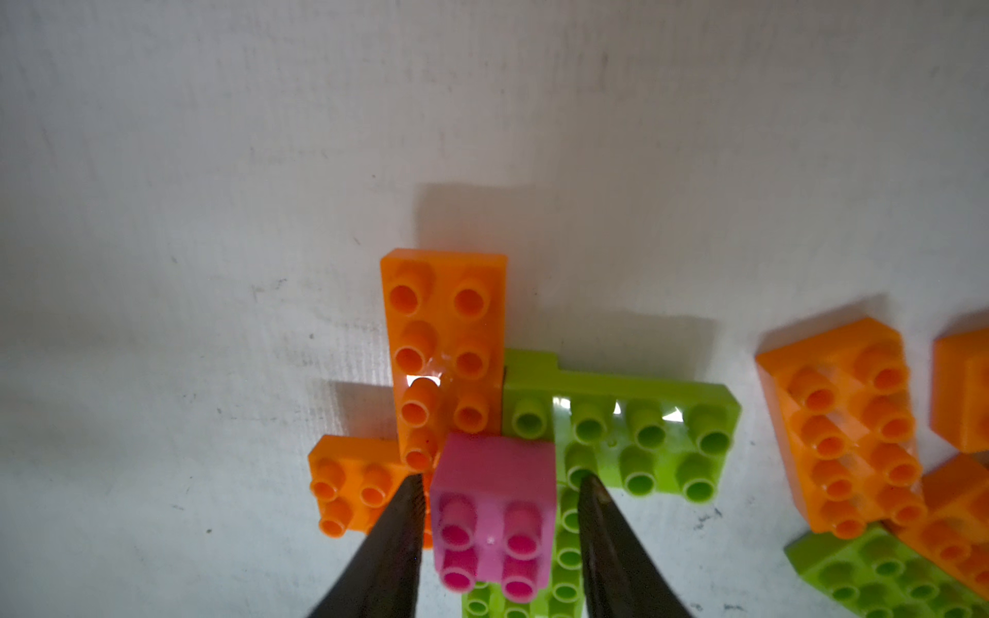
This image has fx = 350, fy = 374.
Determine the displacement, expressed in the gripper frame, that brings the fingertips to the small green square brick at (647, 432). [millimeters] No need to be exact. right 41 mm / up 15 mm / forward 9 mm
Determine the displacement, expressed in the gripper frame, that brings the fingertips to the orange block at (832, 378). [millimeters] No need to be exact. right 97 mm / up 25 mm / forward 19 mm
